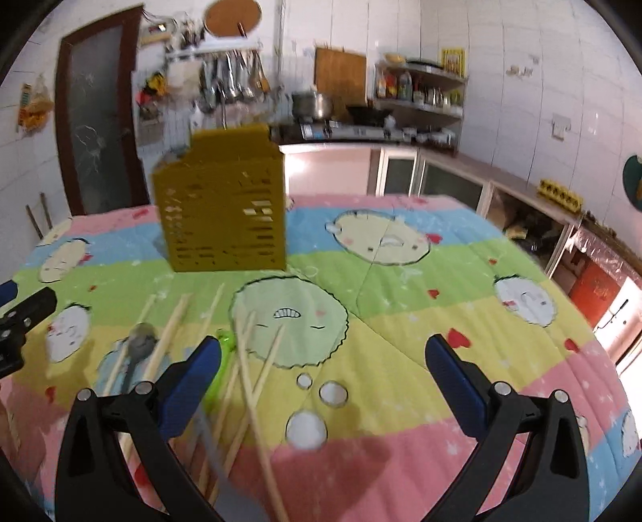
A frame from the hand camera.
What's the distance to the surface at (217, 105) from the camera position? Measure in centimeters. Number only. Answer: 114
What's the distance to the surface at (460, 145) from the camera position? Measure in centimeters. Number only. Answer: 162
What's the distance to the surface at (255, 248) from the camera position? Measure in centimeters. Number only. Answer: 28
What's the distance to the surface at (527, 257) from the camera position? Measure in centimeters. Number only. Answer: 30
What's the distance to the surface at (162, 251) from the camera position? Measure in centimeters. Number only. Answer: 30
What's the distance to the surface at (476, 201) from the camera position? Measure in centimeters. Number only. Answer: 116
